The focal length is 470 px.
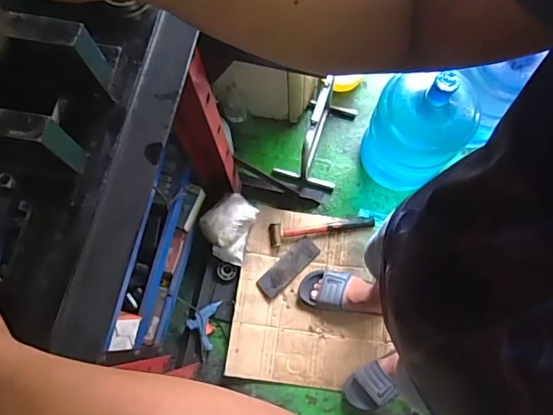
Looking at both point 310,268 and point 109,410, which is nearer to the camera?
point 109,410

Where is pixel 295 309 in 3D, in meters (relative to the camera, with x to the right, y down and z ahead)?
(0.057, 0.303, 1.392)

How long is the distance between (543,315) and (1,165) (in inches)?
15.65

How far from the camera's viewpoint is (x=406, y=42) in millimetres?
354

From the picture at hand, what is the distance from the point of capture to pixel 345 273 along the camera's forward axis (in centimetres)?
137.5

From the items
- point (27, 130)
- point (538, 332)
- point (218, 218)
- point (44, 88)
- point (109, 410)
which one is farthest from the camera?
point (218, 218)

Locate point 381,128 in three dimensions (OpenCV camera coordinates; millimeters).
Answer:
(330, -247, 1469)

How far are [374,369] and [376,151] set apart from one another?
658 mm

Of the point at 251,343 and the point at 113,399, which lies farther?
the point at 251,343

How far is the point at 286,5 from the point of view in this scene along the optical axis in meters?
0.300

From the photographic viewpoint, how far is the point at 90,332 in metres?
0.473

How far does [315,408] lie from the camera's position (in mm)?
1328

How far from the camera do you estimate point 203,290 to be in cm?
139.4

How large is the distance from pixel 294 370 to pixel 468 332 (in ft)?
3.628

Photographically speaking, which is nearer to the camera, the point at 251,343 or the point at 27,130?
the point at 27,130

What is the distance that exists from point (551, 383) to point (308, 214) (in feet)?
4.032

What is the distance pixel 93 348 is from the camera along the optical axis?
468mm

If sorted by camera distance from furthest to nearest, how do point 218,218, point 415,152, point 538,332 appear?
point 218,218
point 415,152
point 538,332

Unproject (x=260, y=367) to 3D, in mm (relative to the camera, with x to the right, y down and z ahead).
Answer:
(-45, 458, 1342)

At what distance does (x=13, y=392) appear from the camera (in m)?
0.283

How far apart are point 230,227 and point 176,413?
106.4 cm

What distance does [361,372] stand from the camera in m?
1.305

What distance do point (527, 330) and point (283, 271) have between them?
117.3 centimetres
